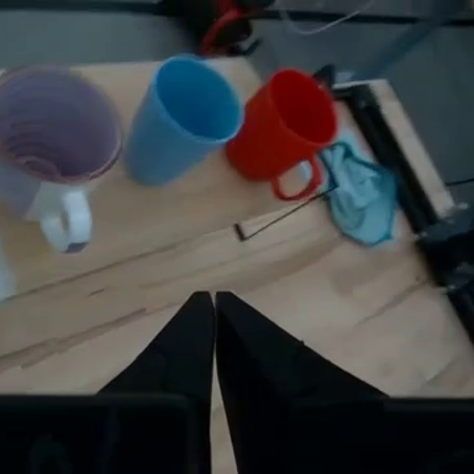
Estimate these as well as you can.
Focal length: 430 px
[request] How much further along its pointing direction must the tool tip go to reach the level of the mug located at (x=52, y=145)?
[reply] 25.1 cm.
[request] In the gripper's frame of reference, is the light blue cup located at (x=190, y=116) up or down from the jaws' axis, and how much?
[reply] Move the gripper 3.1 cm up.
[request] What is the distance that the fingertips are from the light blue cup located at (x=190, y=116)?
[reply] The gap is 29.2 cm.
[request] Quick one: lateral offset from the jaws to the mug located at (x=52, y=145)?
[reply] 11.2 cm to the left, more or less.
